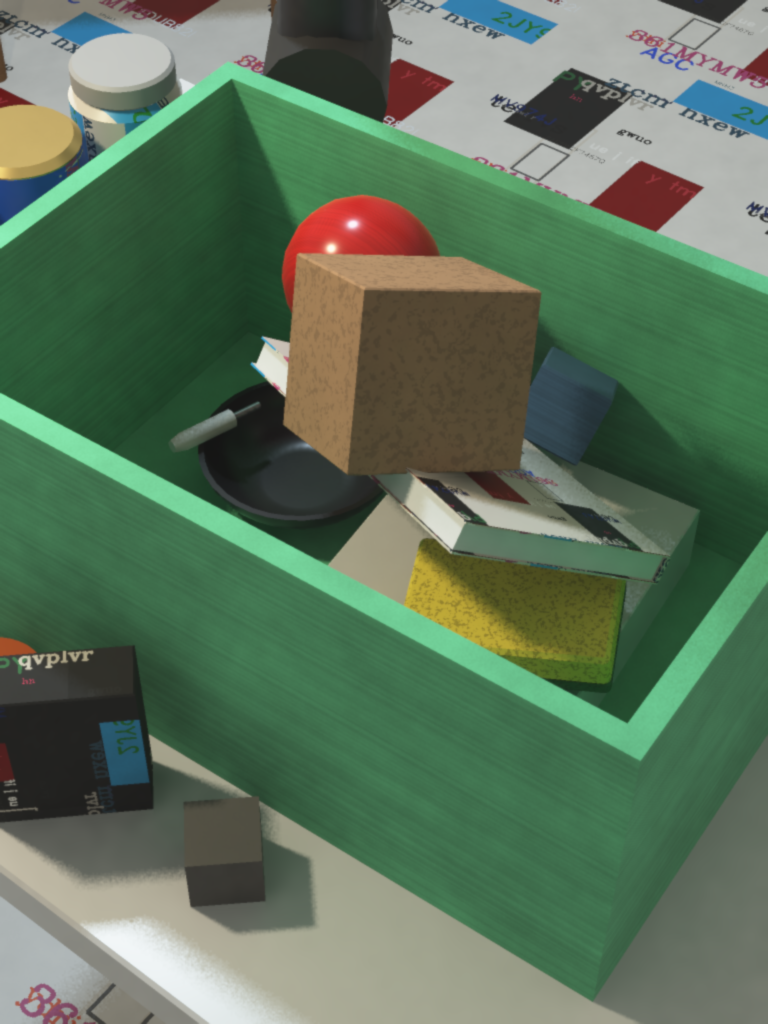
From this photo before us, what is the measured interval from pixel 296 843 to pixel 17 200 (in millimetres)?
375

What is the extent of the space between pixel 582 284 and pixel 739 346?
8.2 centimetres

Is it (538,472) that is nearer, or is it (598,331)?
(538,472)

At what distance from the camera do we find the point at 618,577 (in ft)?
2.380

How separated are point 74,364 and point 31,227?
93 mm

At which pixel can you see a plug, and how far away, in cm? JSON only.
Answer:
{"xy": [209, 428], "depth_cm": 87.4}

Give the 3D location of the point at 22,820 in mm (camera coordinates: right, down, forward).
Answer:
(-160, 137, 759)

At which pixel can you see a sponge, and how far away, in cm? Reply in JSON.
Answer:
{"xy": [524, 613], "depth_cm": 74.5}

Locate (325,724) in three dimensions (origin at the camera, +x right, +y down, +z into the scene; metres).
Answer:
(-0.024, 0.085, 0.690)

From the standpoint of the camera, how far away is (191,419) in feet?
3.061

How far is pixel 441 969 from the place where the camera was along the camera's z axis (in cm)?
71.2

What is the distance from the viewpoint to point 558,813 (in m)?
0.629

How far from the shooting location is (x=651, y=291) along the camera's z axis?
78.6 cm

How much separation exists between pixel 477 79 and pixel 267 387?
1.463 meters

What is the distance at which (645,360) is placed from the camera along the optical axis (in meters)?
0.815

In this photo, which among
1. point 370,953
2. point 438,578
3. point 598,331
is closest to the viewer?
point 370,953

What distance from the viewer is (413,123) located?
7.216 feet

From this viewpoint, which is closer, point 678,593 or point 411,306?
point 411,306

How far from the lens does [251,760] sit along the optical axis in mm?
748
